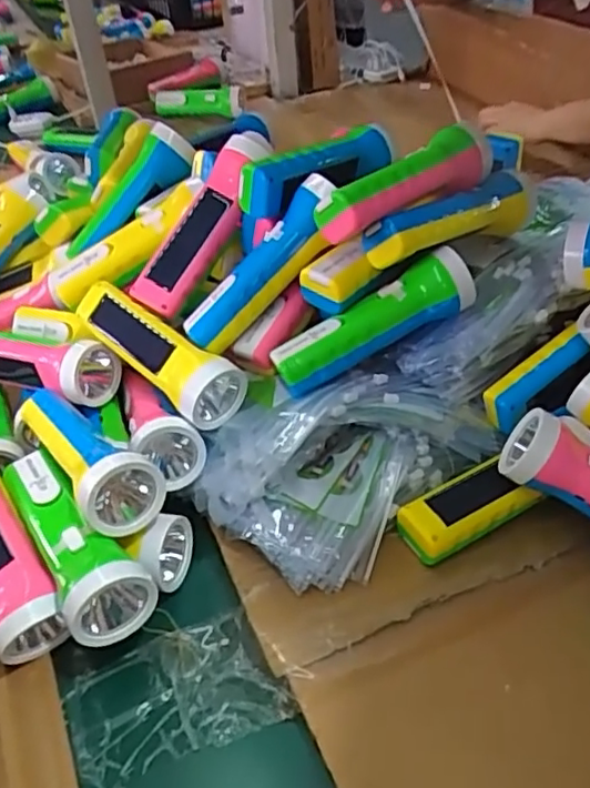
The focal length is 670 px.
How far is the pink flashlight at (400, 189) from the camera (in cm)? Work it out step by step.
Edge pixels: (317, 227), (486, 143)
True size: about 14.8 cm
Apparent size = sqrt((486 - 317)^2 + (227 - 143)^2) = 189 px
Distance from the camera = focal length * true size / apparent size = 670 * 14.8 / 189 = 52.5 cm
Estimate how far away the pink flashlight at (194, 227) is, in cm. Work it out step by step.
Edge pixels: (262, 135), (149, 309)
True size: about 17.8 cm
Apparent size = sqrt((262 - 149)^2 + (309 - 135)^2) = 207 px
Distance from the camera = focal length * true size / apparent size = 670 * 17.8 / 207 = 57.6 cm
